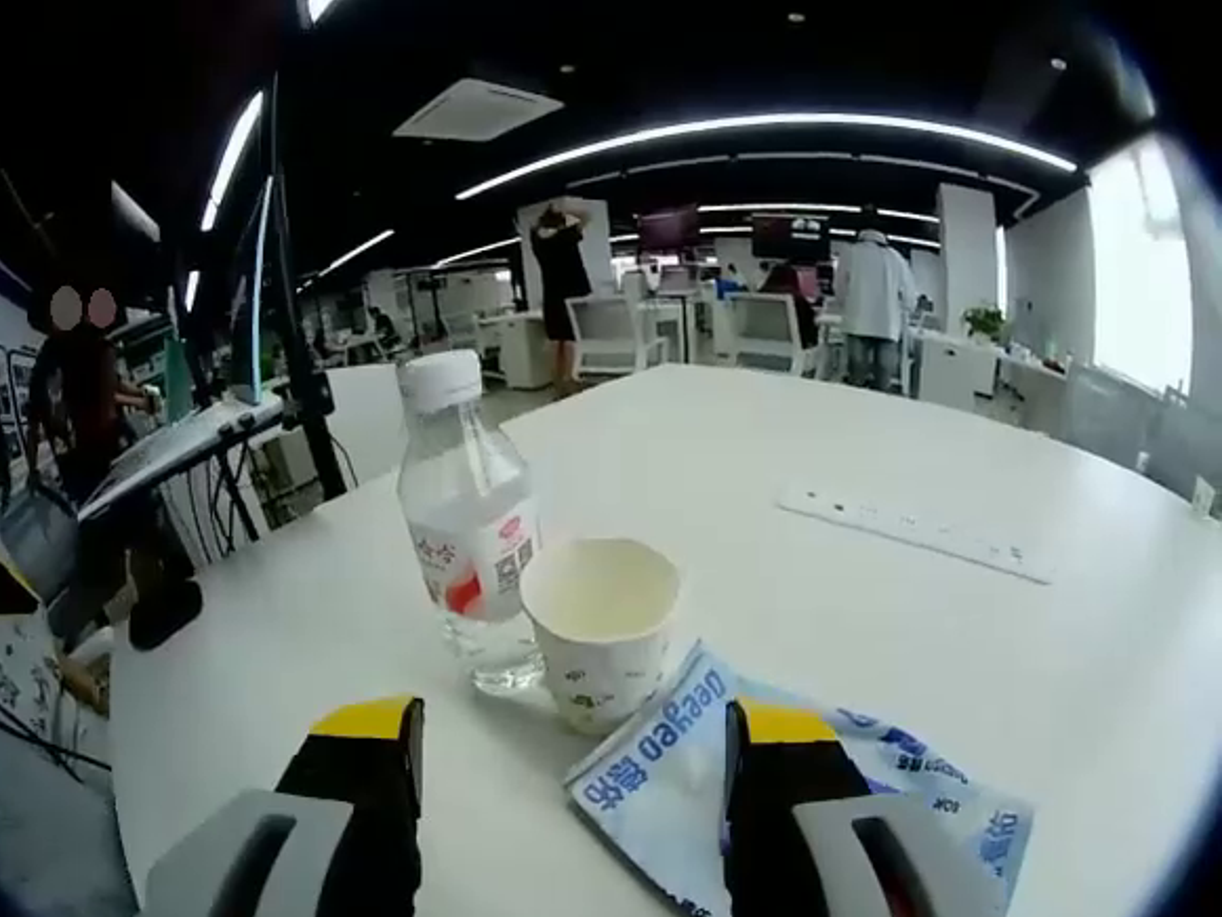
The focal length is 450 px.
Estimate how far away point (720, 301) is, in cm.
462.6
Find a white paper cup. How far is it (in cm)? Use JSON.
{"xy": [598, 596], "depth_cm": 18.6}
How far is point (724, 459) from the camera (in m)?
0.482
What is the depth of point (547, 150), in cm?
340.8
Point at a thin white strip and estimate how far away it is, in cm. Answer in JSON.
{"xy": [388, 234], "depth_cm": 455.4}
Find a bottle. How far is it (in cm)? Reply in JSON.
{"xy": [467, 501], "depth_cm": 17.7}
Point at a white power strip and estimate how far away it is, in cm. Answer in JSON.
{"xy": [920, 533], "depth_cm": 30.7}
